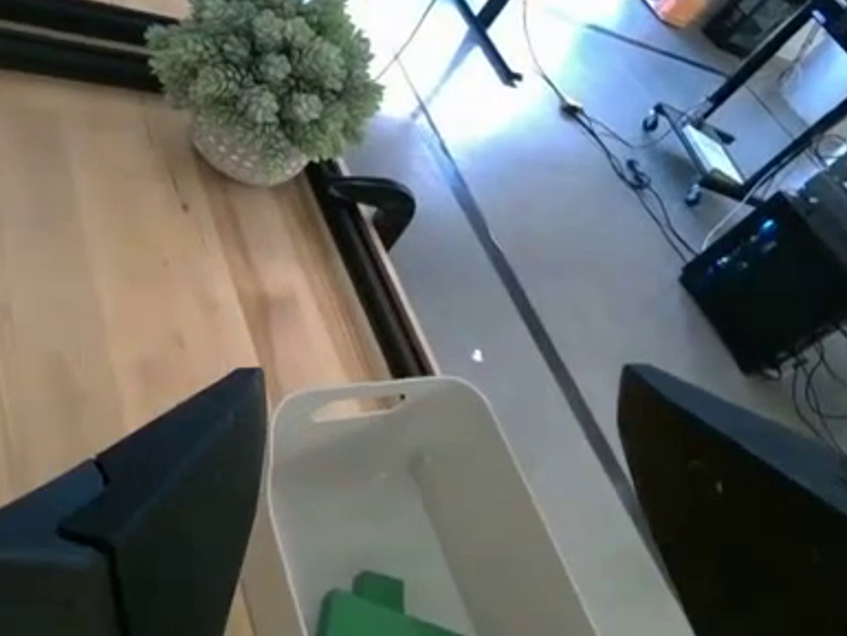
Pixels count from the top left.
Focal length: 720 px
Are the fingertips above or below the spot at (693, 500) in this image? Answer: above
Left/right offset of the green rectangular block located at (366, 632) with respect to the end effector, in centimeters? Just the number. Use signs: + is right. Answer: -2.0
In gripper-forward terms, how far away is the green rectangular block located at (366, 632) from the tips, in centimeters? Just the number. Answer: 17.4
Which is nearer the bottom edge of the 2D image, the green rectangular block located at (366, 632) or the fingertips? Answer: the green rectangular block located at (366, 632)
